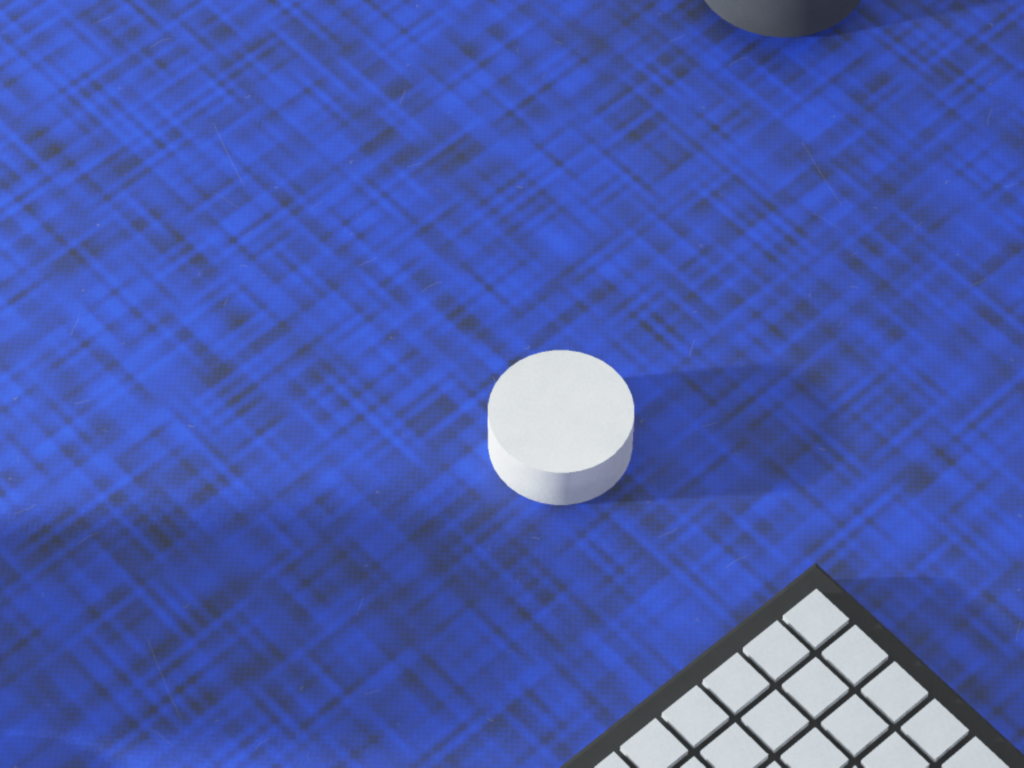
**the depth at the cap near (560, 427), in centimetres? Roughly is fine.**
107

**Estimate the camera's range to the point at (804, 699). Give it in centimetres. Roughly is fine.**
101

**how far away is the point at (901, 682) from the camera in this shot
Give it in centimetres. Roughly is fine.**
102

